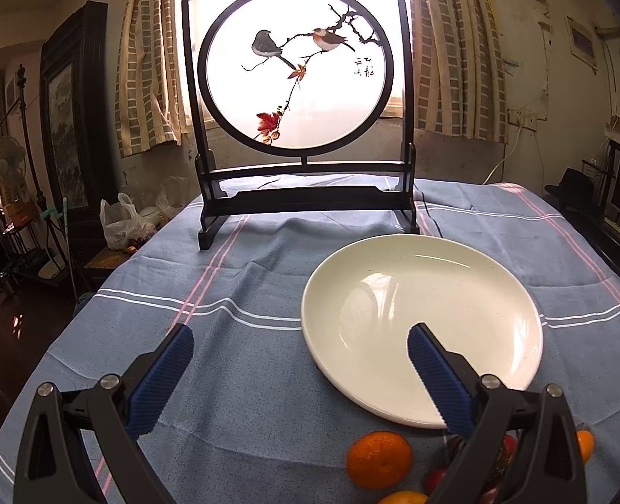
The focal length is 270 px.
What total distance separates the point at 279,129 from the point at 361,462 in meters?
0.413

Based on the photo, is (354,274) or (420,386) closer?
(420,386)

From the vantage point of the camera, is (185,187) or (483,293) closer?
(483,293)

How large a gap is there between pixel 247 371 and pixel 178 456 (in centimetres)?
10.1

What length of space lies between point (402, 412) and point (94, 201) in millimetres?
1548

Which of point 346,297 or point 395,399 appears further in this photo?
point 346,297

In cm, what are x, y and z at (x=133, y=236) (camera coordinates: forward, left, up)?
(96.2, 76.5, 7.0)

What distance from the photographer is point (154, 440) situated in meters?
0.144

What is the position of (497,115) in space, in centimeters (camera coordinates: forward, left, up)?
(70.0, -70.6, 50.5)

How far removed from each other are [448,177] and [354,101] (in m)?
0.873

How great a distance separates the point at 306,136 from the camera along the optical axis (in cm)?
38.1

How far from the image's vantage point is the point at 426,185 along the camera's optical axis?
23.10 inches

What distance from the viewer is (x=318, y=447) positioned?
15.4cm

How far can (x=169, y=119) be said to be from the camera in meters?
0.890

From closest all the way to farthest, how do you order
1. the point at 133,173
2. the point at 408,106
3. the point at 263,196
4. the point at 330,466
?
the point at 330,466 → the point at 408,106 → the point at 263,196 → the point at 133,173

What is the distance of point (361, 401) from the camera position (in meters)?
0.156

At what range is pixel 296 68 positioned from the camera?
32.3cm

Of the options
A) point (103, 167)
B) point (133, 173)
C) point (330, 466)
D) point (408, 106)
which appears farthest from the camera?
point (133, 173)

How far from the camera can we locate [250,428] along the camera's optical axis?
0.167 meters

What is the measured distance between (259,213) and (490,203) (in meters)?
0.510

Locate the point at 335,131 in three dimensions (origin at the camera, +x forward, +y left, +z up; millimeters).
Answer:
(378, -40, 187)

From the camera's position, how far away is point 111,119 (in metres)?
0.975

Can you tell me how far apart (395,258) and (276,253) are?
16.2cm
